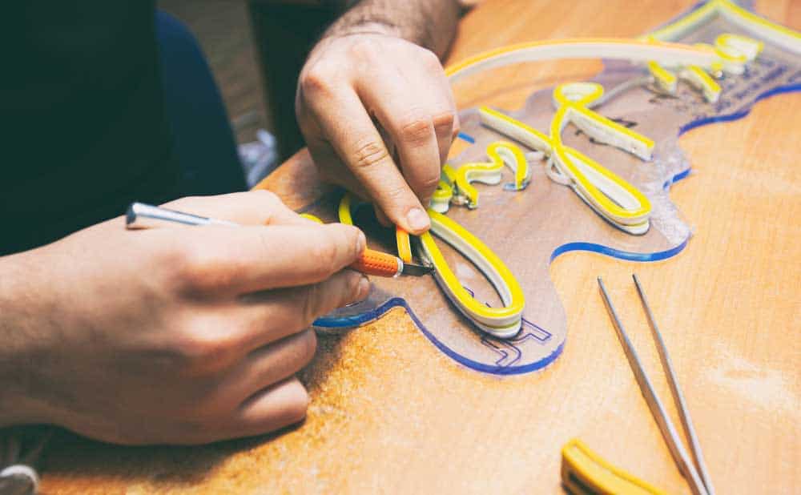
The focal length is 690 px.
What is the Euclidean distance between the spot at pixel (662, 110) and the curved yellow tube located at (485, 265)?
204 mm
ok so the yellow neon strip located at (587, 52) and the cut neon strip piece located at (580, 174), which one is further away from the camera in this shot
The yellow neon strip
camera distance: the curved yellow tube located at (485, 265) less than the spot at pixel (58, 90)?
Yes
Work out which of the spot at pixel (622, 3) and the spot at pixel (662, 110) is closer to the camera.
The spot at pixel (662, 110)
